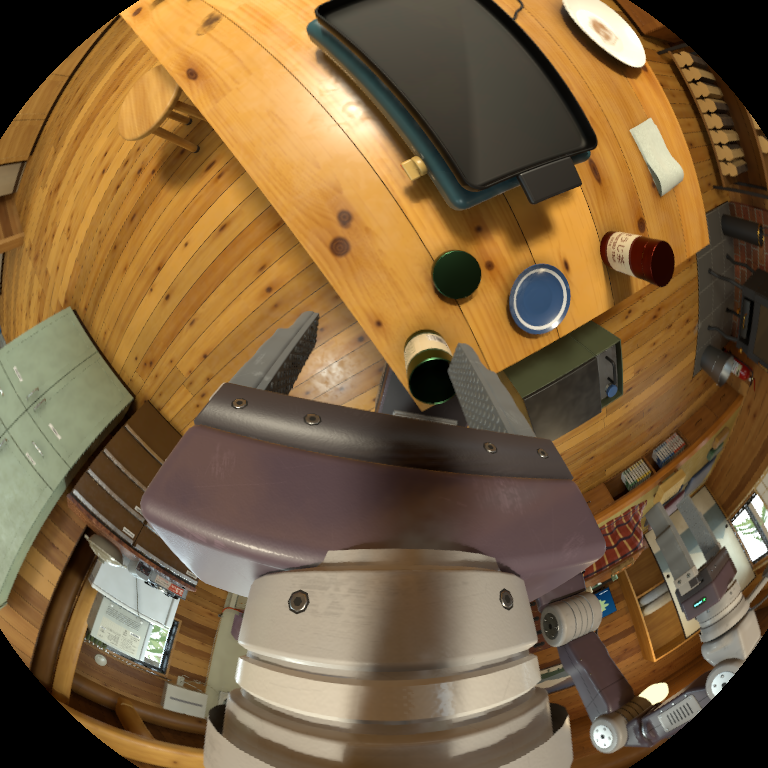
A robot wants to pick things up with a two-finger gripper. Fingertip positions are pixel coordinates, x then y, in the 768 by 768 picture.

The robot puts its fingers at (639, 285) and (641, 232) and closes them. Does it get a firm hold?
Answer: Yes

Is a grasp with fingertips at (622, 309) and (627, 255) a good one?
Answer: No

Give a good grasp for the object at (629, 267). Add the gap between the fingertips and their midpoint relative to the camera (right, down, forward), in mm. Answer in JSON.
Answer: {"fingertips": [[645, 286], [651, 232]], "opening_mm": 90, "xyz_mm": [411, -192, 250]}

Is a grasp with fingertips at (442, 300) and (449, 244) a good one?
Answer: Yes

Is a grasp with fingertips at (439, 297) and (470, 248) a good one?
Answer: Yes

